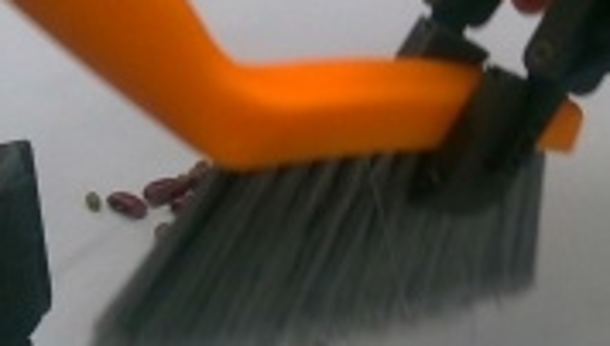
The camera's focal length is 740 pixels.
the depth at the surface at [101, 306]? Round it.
22 cm
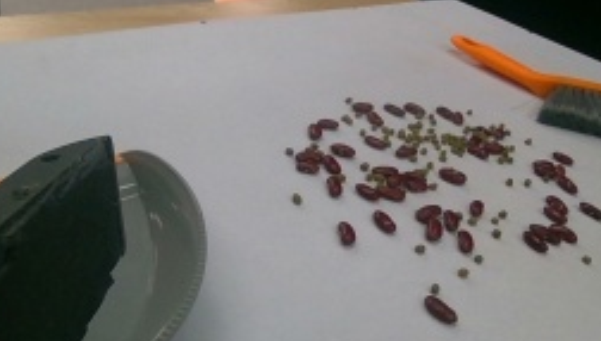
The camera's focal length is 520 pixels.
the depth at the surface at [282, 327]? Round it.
21 cm
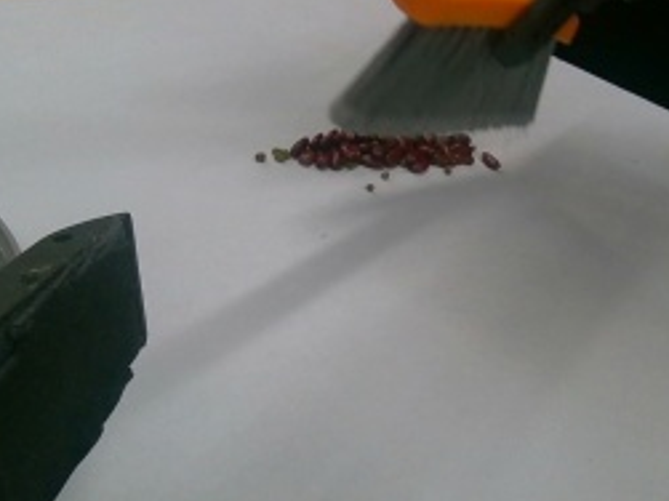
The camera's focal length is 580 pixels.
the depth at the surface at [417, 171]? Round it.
33 cm
